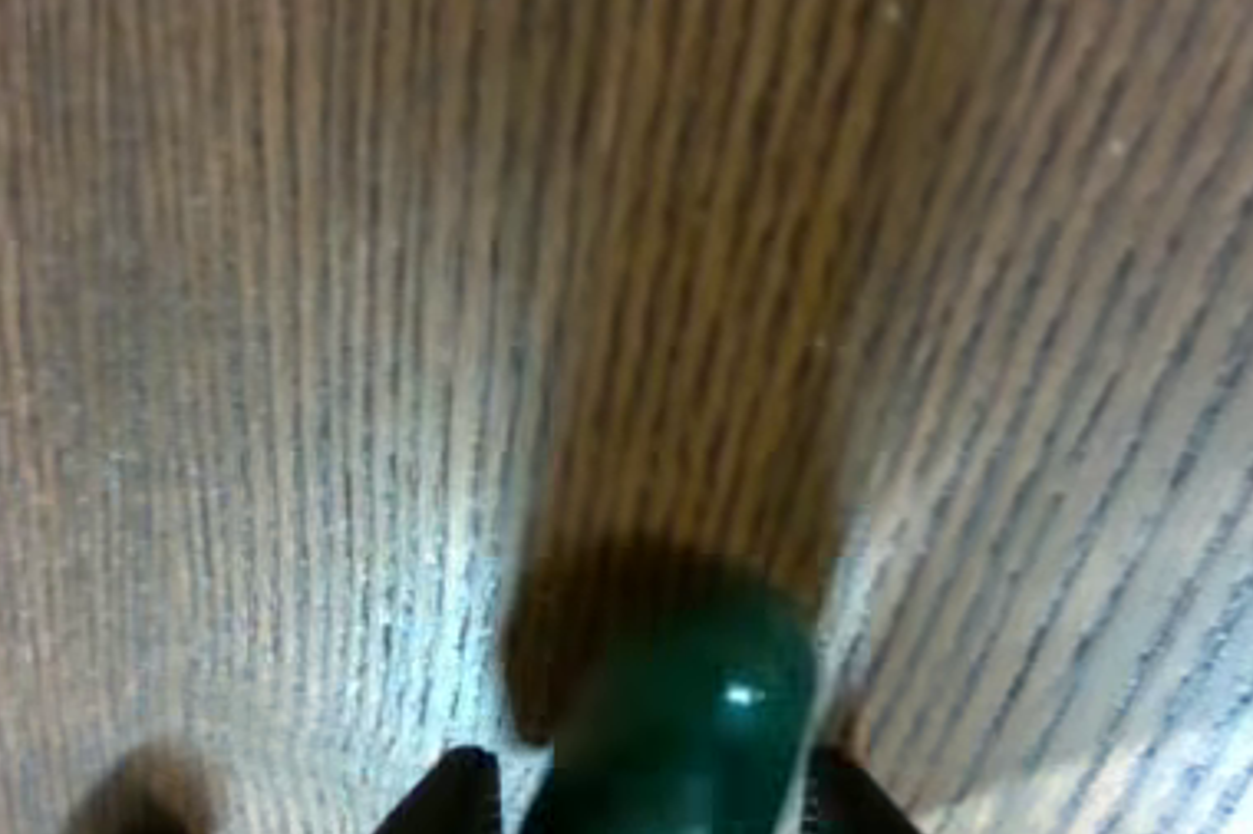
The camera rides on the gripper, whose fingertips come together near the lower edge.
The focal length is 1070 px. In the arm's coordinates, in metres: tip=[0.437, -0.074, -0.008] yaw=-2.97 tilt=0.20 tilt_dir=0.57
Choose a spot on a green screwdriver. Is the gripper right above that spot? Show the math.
Green screwdriver: at (667, 759)
Where the gripper would land: (647, 800)
Gap right in the image: about 0.003 m
Gap up in the image: about 0.011 m
Image right, in the arm's axes = (cos(yaw), sin(yaw)) = (cos(-2.97), sin(-2.97)) = (-0.985, -0.171)
Image up, in the arm's axes = (-sin(yaw), cos(yaw)) = (0.171, -0.985)
Move = gap right * image right + gap up * image up = 0.003 * (-0.985, -0.171) + 0.011 * (0.171, -0.985) = (-0.001, -0.011) m
Goal = tip + move = (0.437, -0.074) + (-0.001, -0.011) = (0.436, -0.085) m
Distance to move = sqrt((-0.001)^2 + (-0.011)^2) = 0.011 m
Lined up (within 0.02 m)? 0.011 < 0.02, so yes
